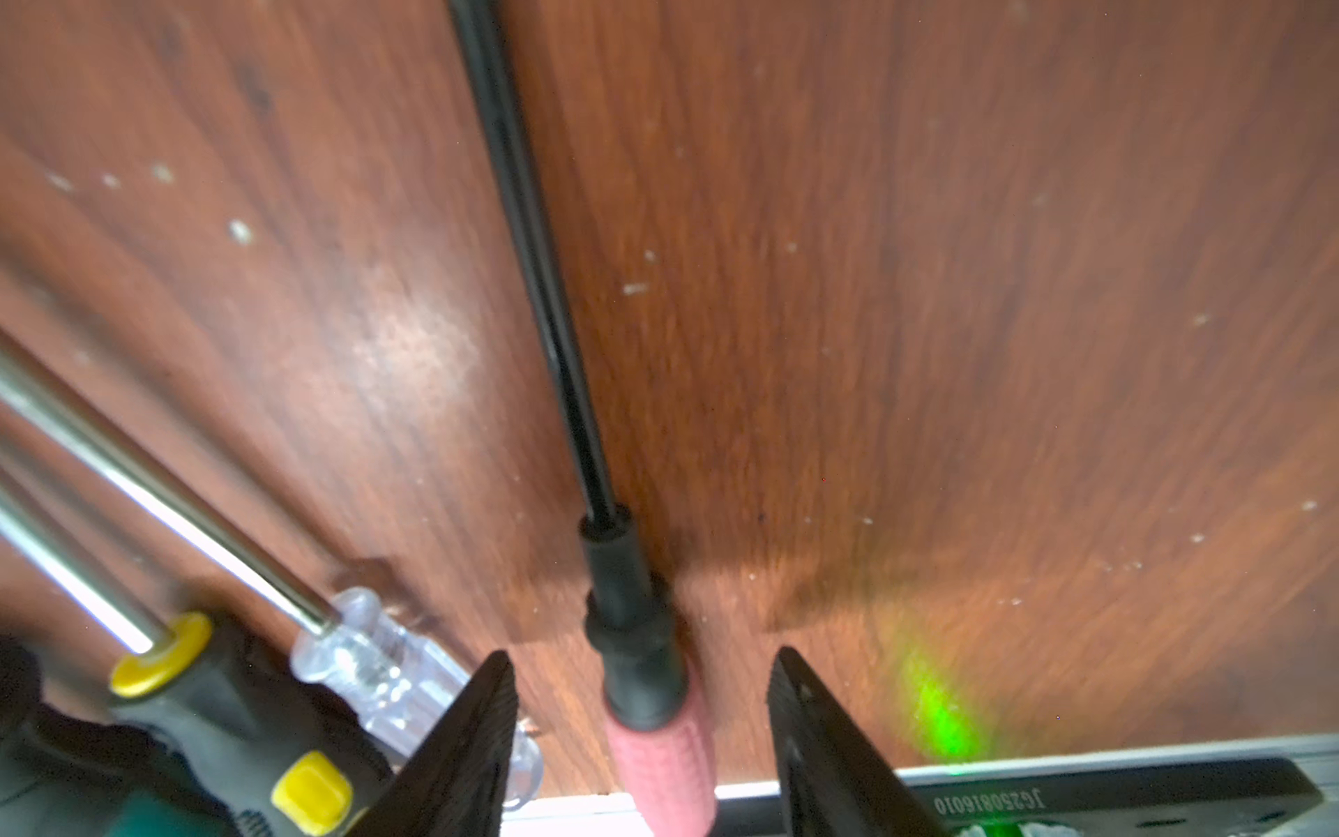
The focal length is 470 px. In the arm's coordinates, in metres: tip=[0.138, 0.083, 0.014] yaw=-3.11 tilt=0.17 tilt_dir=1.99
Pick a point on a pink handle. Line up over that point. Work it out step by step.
Pink handle: at (664, 760)
Spot straight below the gripper: (657, 682)
Offset right in the image ~ 0.001 m
Offset up in the image ~ -0.009 m
Image right, in the arm's axes = (cos(yaw), sin(yaw)) = (cos(-3.11), sin(-3.11)) = (-1.000, -0.032)
Image up, in the arm's axes = (-sin(yaw), cos(yaw)) = (0.032, -1.000)
Move = offset right * image right + offset up * image up = 0.001 * (-1.000, -0.032) + (-0.009) * (0.032, -1.000) = (-0.001, 0.009) m
New position = tip + move = (0.138, 0.083) + (-0.001, 0.009) = (0.137, 0.092) m
Distance to move = sqrt((-0.001)**2 + 0.009**2) = 0.009 m
Lined up already (within 0.02 m)? 0.009 < 0.02, so yes
